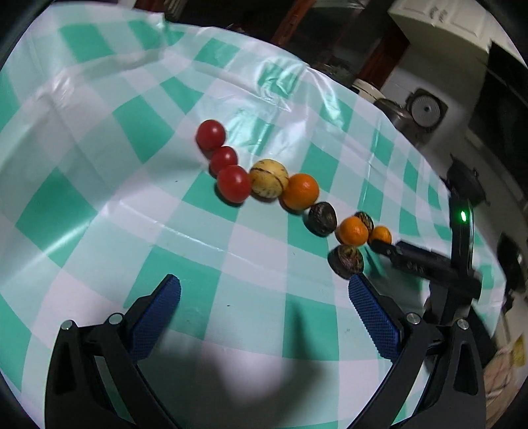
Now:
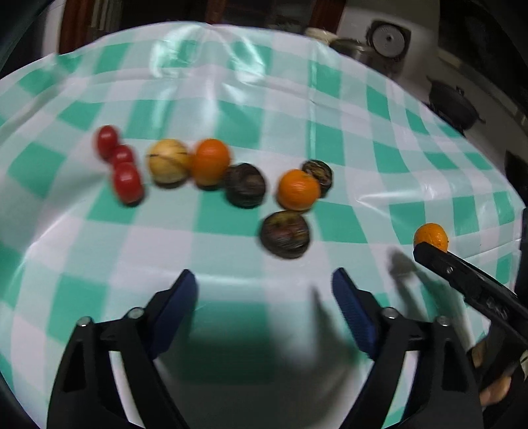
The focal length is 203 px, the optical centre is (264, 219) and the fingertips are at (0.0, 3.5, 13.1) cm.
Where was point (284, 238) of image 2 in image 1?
[350, 264]
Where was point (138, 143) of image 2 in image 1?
[238, 149]
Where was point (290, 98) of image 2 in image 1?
[356, 157]
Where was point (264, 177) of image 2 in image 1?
[336, 217]
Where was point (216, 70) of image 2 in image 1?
[310, 112]
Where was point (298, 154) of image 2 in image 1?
[352, 204]
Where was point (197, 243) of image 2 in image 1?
[291, 254]
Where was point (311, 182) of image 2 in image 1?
[365, 229]
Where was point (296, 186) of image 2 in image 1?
[357, 230]
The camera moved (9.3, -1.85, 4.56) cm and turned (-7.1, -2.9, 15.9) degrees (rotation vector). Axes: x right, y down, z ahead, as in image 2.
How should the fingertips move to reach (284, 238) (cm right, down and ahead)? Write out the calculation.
In image 1: (350, 264)
Lens distortion: too large to triangulate
Depth ≈ 15.2 cm
Right of the camera = (x − centre x) × depth / focal length = (284 − 264) × 15.2 / 203 = 1.5 cm
Down from the camera = (y − centre y) × depth / focal length = (238 − 219) × 15.2 / 203 = 1.4 cm
From the fingertips = (right, down, depth) − fingertips = (1.5, 1.4, 15.2) − (0.0, 3.5, 13.1) = (1.5, -2.1, 2.1) cm
Between the fingers? no
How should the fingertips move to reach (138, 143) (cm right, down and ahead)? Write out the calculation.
In image 1: (238, 149)
Lens distortion: too large to triangulate
Depth ≈ 18.8 cm
Right of the camera ≈ -14.4 cm
Down from the camera ≈ -8.8 cm
From the fingertips = (right, down, depth) − fingertips = (-14.4, -8.8, 18.8) − (0.0, 3.5, 13.1) = (-14.4, -12.3, 5.7) cm
Between the fingers? no
